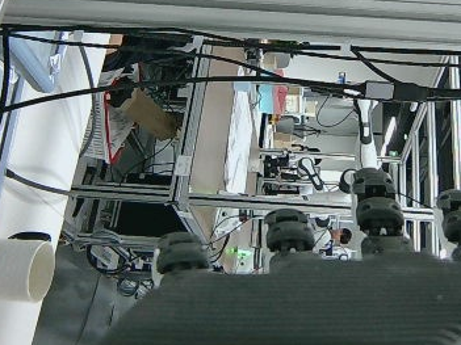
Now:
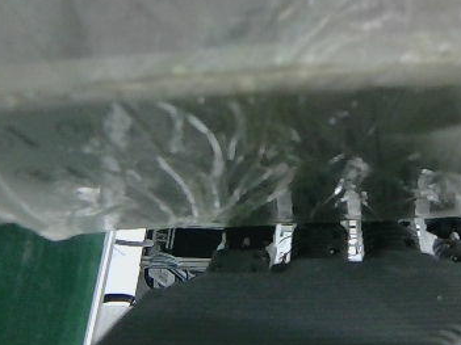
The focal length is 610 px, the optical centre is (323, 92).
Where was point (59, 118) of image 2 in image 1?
out of view
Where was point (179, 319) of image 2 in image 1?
on the gripper
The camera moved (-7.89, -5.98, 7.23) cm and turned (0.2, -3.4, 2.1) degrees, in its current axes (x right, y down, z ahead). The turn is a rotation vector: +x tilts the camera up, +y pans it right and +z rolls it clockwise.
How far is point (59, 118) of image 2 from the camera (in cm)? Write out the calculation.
Match in image 1: out of view, so can't triangulate
Estimated depth ≈ 10.3 cm
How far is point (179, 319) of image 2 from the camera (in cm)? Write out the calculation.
Match in image 1: it moves with the camera, so can't triangulate
Estimated depth ≈ 8.9 cm
